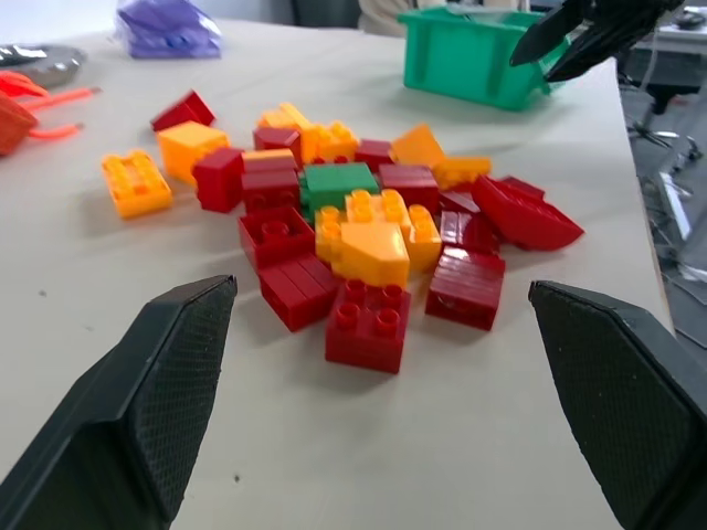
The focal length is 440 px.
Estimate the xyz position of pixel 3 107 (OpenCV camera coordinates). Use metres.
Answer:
(-0.258, -0.118, 0.318)

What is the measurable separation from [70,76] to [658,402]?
1.981ft

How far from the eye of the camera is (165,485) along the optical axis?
6.5 cm

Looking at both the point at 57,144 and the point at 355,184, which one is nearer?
the point at 355,184

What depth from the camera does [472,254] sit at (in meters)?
0.217

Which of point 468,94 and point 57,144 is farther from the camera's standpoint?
point 468,94

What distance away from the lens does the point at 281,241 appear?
0.209m

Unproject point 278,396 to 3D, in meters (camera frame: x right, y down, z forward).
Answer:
(-0.028, 0.050, 0.166)

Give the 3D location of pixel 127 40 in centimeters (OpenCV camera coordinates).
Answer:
(-30.3, -30.5, 57.7)

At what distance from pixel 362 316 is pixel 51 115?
400 mm

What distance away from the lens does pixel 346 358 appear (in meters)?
0.176

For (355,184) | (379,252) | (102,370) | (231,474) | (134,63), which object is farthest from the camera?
(134,63)

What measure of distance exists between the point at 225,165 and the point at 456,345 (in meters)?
0.168

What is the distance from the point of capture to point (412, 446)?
0.150 metres

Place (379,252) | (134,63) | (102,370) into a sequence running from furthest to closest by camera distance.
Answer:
(134,63) > (379,252) > (102,370)

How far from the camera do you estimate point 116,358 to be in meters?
0.063

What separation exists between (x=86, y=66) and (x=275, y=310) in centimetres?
53.4

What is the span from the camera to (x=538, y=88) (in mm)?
440

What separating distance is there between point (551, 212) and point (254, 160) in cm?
17.4

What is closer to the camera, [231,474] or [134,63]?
[231,474]

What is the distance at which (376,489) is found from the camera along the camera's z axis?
137 mm

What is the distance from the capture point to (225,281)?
3.84 inches

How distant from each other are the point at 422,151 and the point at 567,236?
112 millimetres
